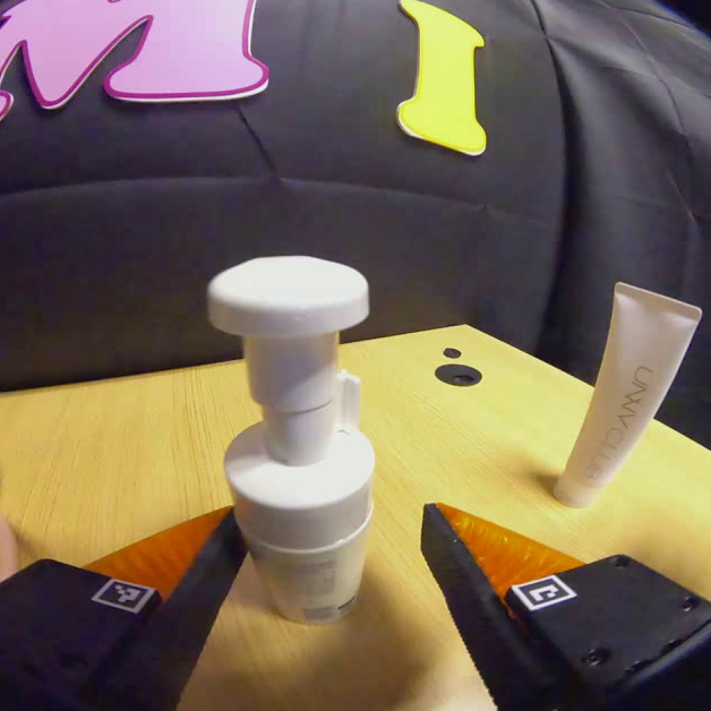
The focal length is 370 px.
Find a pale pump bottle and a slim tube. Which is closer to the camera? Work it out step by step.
Pale pump bottle: pixel (284, 299), depth: about 6.9 cm
Slim tube: pixel (652, 319), depth: about 14.8 cm
Compare the depths: 6.9 < 14.8
Answer: pale pump bottle
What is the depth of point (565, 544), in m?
0.173
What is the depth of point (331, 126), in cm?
31.1
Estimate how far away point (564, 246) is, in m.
0.570
